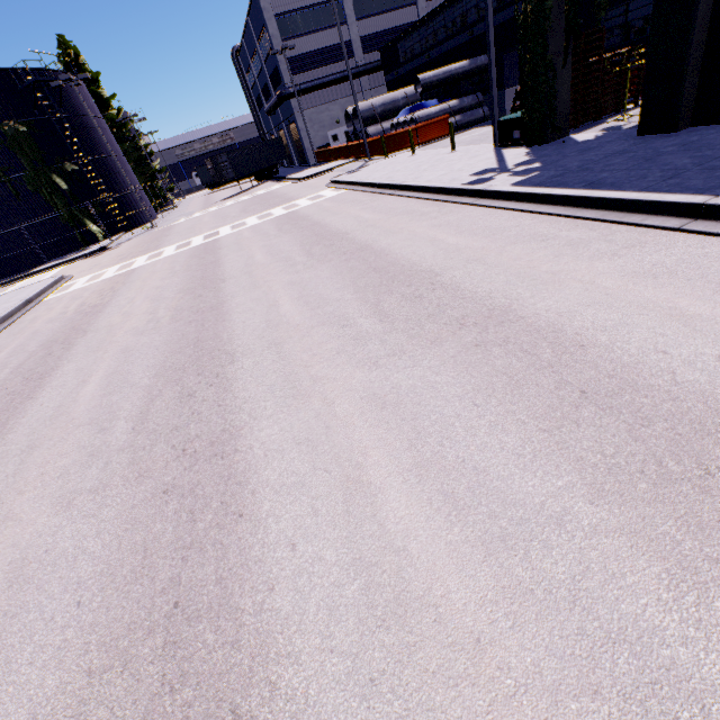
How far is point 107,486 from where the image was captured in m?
4.01

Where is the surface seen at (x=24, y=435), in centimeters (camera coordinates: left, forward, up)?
(519, 557, -117)

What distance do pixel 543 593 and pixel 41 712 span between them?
326 cm

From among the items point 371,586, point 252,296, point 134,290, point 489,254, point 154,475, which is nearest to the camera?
point 371,586

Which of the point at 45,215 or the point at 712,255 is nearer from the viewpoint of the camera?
the point at 712,255

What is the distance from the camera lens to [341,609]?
7.66 ft

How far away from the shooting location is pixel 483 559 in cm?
235

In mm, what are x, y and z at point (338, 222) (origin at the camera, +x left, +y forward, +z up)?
(744, 12211, 4674)

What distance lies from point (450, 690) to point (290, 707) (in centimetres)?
89

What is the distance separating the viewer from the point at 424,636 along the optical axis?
2.10 metres

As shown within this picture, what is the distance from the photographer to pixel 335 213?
44.8 feet

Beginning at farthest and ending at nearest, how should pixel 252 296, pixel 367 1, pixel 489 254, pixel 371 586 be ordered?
pixel 367 1, pixel 252 296, pixel 489 254, pixel 371 586

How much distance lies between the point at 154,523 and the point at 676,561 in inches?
157

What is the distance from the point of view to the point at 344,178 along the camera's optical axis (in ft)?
65.6

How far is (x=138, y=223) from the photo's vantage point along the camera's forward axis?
34219mm

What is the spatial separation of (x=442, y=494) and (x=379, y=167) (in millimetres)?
20679

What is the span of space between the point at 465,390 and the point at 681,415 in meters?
1.68

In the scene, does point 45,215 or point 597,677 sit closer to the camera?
point 597,677

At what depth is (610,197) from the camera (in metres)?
6.34

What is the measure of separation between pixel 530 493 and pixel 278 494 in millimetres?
2092

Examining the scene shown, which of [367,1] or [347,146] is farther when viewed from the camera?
[367,1]

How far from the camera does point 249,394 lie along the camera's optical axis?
478 centimetres

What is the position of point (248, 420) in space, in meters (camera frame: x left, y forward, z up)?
(1.34, 4.31, -0.72)
